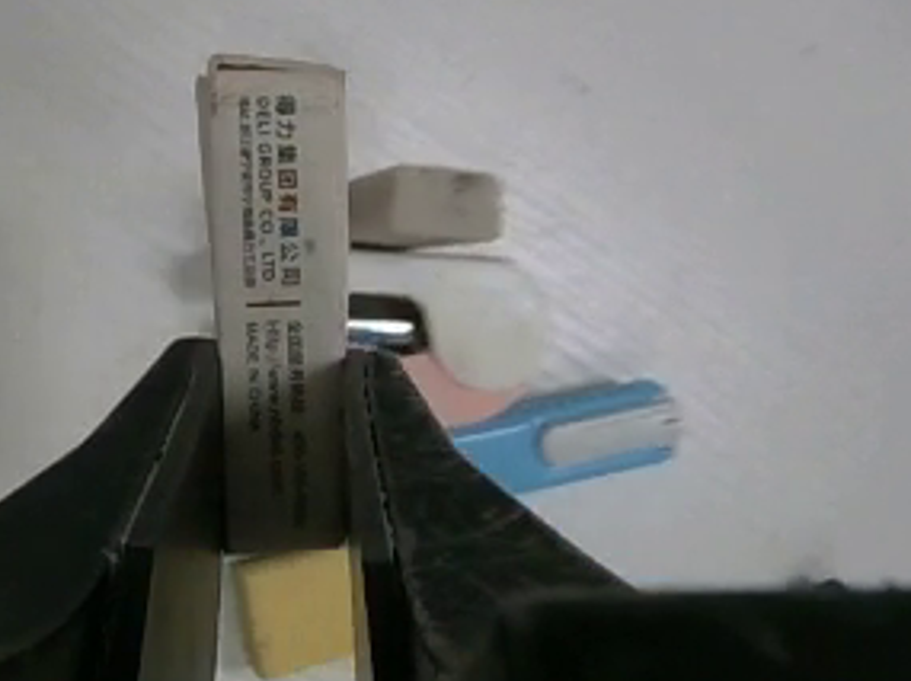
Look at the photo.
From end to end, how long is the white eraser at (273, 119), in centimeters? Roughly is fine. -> 6 centimetres
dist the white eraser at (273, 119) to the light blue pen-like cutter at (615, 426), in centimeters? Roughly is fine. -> 15 centimetres
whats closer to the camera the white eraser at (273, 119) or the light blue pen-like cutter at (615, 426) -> The white eraser
